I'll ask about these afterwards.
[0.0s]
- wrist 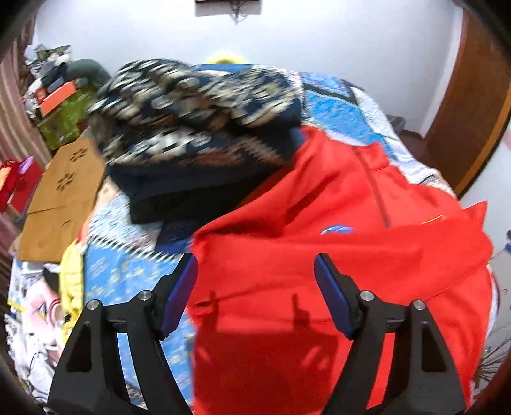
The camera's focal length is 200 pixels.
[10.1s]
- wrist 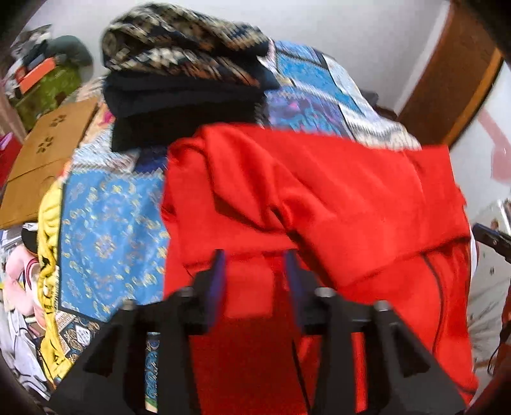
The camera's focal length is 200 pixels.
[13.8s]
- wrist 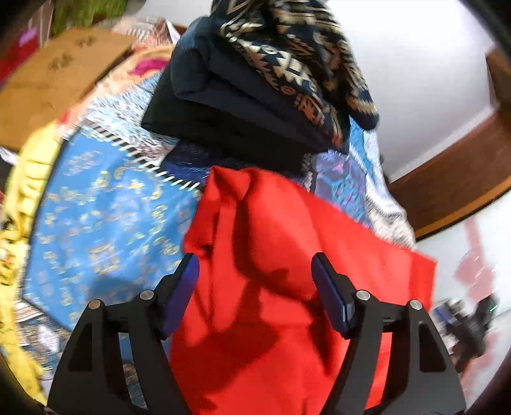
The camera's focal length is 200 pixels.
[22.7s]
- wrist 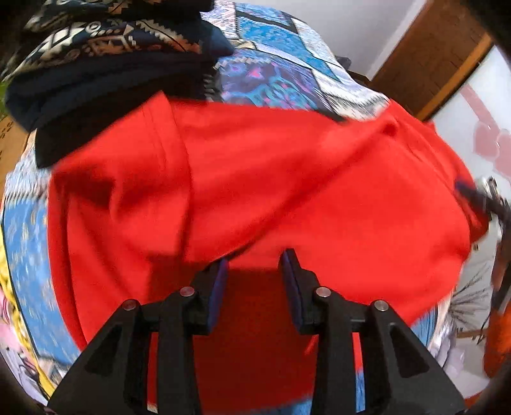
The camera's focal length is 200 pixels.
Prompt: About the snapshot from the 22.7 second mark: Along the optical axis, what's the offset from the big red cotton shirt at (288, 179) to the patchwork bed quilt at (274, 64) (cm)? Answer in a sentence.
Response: The extra depth of the patchwork bed quilt at (274, 64) over the big red cotton shirt at (288, 179) is 13cm.

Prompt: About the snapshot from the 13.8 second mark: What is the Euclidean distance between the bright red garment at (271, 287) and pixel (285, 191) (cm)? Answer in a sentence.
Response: The vector from the bright red garment at (271, 287) to pixel (285, 191) has a length of 9cm.

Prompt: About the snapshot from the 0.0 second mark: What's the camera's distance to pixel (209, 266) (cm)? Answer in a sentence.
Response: As far as I can tell, pixel (209, 266) is 20cm from the camera.

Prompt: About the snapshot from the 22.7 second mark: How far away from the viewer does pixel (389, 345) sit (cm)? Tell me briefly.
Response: Looking through the camera, pixel (389, 345) is about 4cm away.

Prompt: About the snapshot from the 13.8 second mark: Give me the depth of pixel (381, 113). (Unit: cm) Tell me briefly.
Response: Pixel (381, 113) is at a depth of 132cm.

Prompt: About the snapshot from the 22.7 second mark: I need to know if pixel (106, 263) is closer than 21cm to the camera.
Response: Yes

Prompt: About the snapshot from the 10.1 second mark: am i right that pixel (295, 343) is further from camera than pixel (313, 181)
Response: No

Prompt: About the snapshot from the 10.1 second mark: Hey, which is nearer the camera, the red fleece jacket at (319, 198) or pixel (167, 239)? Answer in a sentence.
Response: Between the red fleece jacket at (319, 198) and pixel (167, 239), the one that comes first in depth is the red fleece jacket at (319, 198).

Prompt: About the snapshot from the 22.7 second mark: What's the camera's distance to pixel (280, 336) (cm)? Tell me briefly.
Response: Pixel (280, 336) is at a depth of 10cm.

